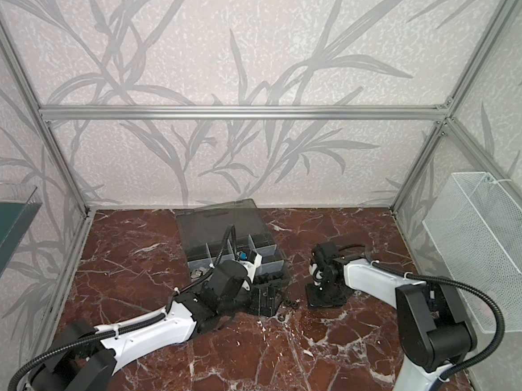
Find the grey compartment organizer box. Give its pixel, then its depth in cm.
(201, 245), 105.5 cm
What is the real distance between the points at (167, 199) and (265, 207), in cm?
37.6
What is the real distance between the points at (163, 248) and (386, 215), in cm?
83.1
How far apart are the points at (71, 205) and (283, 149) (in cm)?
78.8
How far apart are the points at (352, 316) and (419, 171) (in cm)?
55.9
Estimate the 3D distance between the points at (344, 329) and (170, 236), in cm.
63.5
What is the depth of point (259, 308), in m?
0.732
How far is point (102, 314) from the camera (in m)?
0.966
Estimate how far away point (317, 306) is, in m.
0.881
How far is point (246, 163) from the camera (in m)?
1.138
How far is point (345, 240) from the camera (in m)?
1.158
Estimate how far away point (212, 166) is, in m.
1.151
